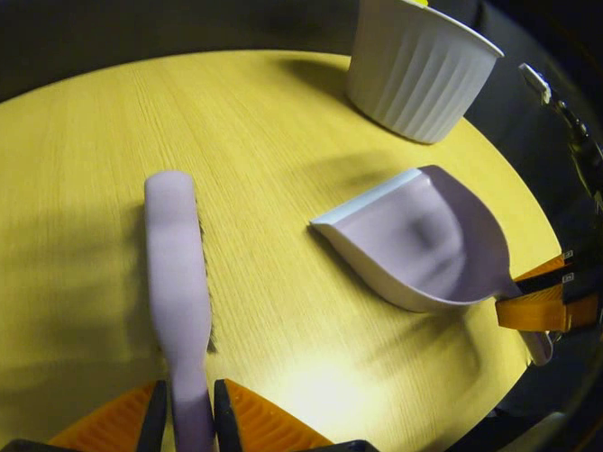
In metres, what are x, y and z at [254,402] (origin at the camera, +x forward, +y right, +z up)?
(0.105, -0.014, -0.088)

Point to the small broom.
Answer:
(176, 259)

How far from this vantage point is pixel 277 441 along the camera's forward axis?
0.076 m

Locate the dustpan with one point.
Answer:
[417, 241]

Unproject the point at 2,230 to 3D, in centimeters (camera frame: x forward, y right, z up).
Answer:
(14.3, -24.2, 0.4)

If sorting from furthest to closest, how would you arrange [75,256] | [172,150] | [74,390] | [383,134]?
[383,134] → [172,150] → [75,256] → [74,390]

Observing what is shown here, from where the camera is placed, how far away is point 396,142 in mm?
361

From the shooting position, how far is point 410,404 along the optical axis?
18.8 centimetres

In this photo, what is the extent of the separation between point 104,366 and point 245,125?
0.283m

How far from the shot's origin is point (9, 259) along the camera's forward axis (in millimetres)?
135

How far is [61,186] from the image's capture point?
0.607 ft

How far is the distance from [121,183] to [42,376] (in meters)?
0.190

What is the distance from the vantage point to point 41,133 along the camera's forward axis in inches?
8.20

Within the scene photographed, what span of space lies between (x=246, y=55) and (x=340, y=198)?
332 millimetres

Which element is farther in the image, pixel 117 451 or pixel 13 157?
pixel 13 157

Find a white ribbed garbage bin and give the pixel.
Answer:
(417, 60)

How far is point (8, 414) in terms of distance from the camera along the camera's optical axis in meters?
0.076

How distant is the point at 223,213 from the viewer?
0.722ft

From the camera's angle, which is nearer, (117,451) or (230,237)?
(117,451)

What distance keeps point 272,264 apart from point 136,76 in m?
0.340
